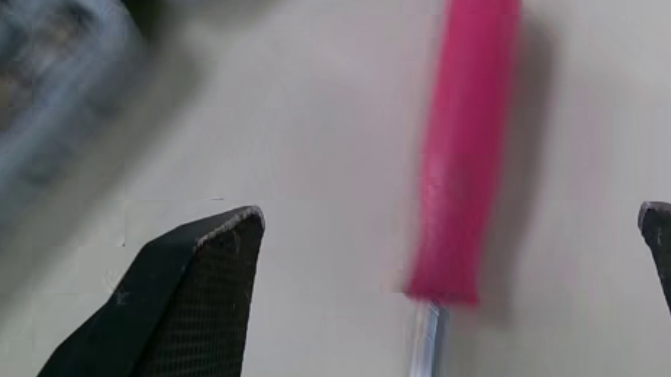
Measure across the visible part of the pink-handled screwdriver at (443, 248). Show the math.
Real size ≈ 1.4 cm
Edges: (418, 245), (480, 253)
Apparent size = sqrt((480 - 418)^2 + (253 - 245)^2) = 63 px
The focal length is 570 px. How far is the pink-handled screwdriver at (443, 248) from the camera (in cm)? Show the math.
Distance from the camera = focal length * real size / apparent size = 570 * 1.4 / 63 = 12.7 cm
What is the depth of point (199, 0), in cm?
16.2
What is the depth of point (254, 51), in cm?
15.6
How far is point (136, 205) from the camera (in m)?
0.146
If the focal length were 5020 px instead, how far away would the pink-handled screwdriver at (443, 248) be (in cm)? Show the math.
Distance from the camera = focal length * real size / apparent size = 5020 * 1.4 / 63 = 111.6 cm
